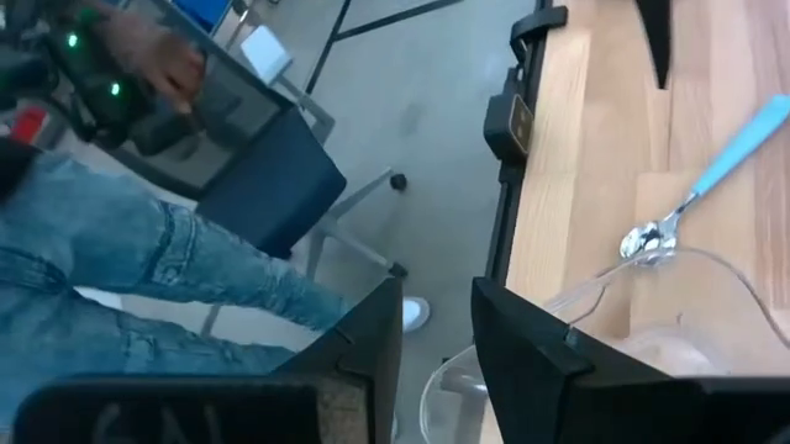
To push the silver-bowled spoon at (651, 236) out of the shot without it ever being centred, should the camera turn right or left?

Left

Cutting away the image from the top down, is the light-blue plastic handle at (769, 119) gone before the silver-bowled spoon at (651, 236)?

Yes

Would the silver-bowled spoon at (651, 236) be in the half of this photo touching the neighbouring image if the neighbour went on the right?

Yes

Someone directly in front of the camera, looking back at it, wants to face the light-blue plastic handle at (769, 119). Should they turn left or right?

Left

